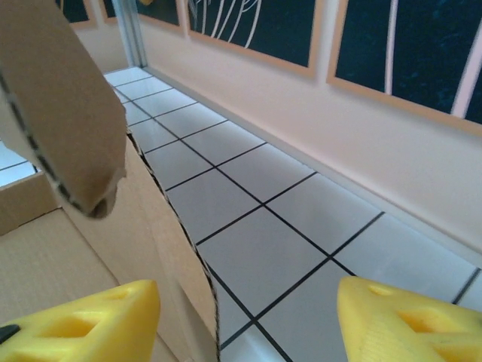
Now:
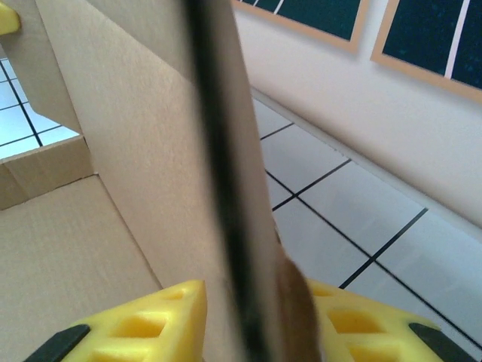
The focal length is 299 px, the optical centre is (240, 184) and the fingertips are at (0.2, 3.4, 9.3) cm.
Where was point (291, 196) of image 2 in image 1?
[258, 205]
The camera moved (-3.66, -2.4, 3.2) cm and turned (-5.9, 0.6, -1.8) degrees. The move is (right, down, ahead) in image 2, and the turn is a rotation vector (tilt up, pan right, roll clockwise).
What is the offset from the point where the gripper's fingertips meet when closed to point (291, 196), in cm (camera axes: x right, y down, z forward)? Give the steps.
In image 1: (258, 205)
Lens distortion: small
With the camera's turn undone = (258, 205) rotated by (5.9, -0.6, 1.8) degrees = (255, 175)
Parallax in x = 255 - 291 = -36 px
Pixels from centre = 255 - 240 = 15 px
Depth = (focal length * move right - pixels from centre * move ahead) / parallax = (299 * (-3.66) - 15 * 3.2) / (-36) = (-1094.34 - 48) / (-36) = -1142.34 / (-36) = 31.7 cm
Right of the camera = (x - centre x) * depth / focal length = (291 - 240) * 31.7 / 299 = 5.4 cm
Down from the camera = (y - centre y) * depth / focal length = (196 - 184) * 31.7 / 299 = 1.3 cm
From the fingertips = (right, down, depth) - fingertips = (5.4, 1.3, 31.7) - (0.2, 3.4, 9.3) = (5.2, -2.1, 22.4) cm
If I closed now, would that point be between the fingertips? no
